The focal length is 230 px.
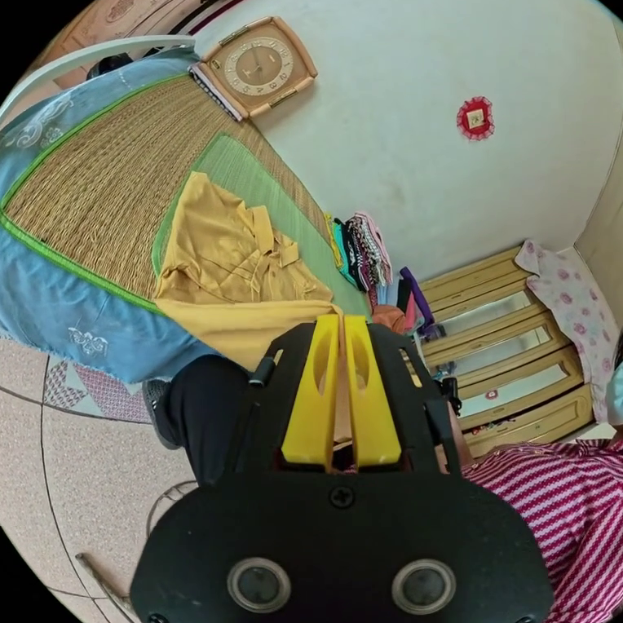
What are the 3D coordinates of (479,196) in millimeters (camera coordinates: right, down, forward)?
(1166, -862, 1249)

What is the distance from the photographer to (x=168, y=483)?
595 mm

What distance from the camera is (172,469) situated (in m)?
0.637

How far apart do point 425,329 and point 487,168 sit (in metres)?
1.352

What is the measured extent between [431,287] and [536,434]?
1.654 meters

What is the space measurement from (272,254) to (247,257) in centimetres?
11.8

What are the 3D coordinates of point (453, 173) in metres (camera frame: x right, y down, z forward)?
(0.857, -0.894, 1.117)

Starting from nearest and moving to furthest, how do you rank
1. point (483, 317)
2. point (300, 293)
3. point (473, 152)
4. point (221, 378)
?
point (221, 378)
point (300, 293)
point (473, 152)
point (483, 317)

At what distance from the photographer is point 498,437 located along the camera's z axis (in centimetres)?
122.3

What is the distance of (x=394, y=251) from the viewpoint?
1.738 m

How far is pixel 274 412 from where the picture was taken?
7.3cm

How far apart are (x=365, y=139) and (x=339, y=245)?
59.2cm

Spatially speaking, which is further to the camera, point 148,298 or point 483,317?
point 483,317

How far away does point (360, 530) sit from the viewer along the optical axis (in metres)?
0.036

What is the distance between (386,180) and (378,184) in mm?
50

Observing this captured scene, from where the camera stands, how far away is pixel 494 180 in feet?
3.675

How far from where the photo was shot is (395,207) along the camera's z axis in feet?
4.465

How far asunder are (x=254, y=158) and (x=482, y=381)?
2.167m

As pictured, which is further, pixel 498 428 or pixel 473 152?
pixel 498 428

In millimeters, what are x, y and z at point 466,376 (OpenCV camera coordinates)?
(1315, 549, 1625)

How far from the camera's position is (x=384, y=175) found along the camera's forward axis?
1156mm

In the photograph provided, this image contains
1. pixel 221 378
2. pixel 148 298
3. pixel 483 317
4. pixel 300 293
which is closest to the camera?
pixel 148 298

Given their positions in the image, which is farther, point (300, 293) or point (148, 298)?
point (300, 293)
